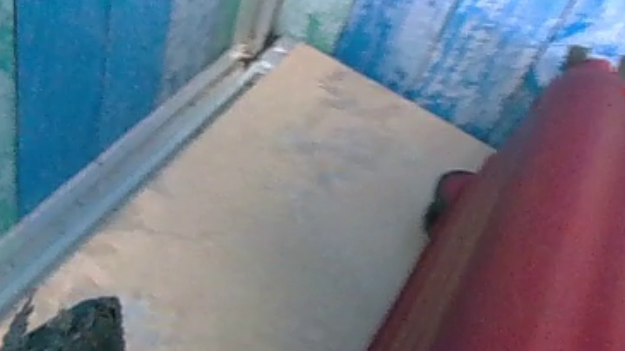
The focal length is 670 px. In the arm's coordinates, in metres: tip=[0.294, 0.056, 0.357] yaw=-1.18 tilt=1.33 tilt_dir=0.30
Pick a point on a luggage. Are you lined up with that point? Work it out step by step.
Luggage: pixel (624, 305)
Going straight down, the gripper lands: below the picture
Error right in the picture ≈ 0.130 m
Error up in the picture ≈ 0.092 m
Picture right, in the arm's axes = (cos(yaw), sin(yaw)) = (cos(-1.18), sin(-1.18)) = (0.381, -0.925)
Picture up, in the arm's axes = (-sin(yaw), cos(yaw)) = (0.925, 0.381)
Move = error right * picture right + error up * picture up = 0.130 * (0.381, -0.925) + 0.092 * (0.925, 0.381) = (0.135, -0.085) m
Target = tip + move = (0.294, 0.056) + (0.135, -0.085) = (0.429, -0.029) m
Length of the move = sqrt(0.135^2 + (-0.085)^2) = 0.160 m
Lined up (within 0.02 m)? 0.160 >= 0.02, so no
